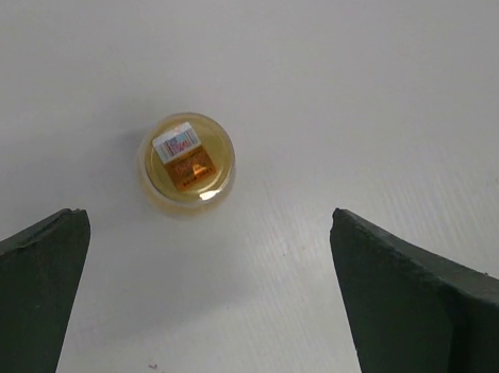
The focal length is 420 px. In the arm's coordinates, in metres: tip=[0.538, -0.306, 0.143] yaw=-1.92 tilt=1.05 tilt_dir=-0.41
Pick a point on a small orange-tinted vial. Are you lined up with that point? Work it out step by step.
Small orange-tinted vial: pixel (187, 160)
Where the gripper would land if it went straight down: (189, 226)
Offset right in the picture: about -0.006 m
Offset up in the picture: about 0.023 m
Picture right, in the arm's axes = (cos(yaw), sin(yaw)) = (cos(-1.92), sin(-1.92)) = (-0.342, -0.940)
Picture up, in the arm's axes = (-sin(yaw), cos(yaw)) = (0.940, -0.342)
Move = offset right * picture right + offset up * picture up = -0.006 * (-0.342, -0.940) + 0.023 * (0.940, -0.342) = (0.024, -0.002) m
Goal = tip + move = (0.538, -0.306) + (0.024, -0.002) = (0.562, -0.308) m
Length of the move = sqrt(0.024^2 + (-0.002)^2) = 0.024 m
Lined up (within 0.02 m)? 0.024 >= 0.02, so no
